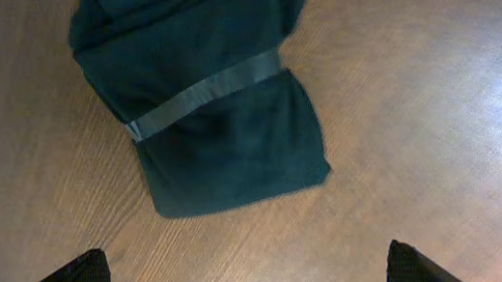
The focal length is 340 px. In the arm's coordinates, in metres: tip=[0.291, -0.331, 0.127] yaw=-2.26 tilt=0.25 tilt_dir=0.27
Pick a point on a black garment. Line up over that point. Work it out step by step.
Black garment: at (177, 17)
Spot straight below the gripper: (277, 142)
Error right in the picture ≈ -0.062 m
Error up in the picture ≈ 0.077 m
Picture right, in the arm's axes = (cos(yaw), sin(yaw)) = (cos(-2.26), sin(-2.26)) = (-0.636, -0.772)
Picture up, in the arm's axes = (-sin(yaw), cos(yaw)) = (0.772, -0.636)
Move = error right × picture right + error up × picture up = -0.062 × (-0.636, -0.772) + 0.077 × (0.772, -0.636) = (0.099, -0.001) m
Goal = tip + move = (0.291, -0.331) + (0.099, -0.001) = (0.390, -0.332) m
Length of the move = √(0.099² + (-0.001)²) = 0.099 m
Lined up to begin with (within 0.02 m)? 0.099 ≥ 0.02, so no
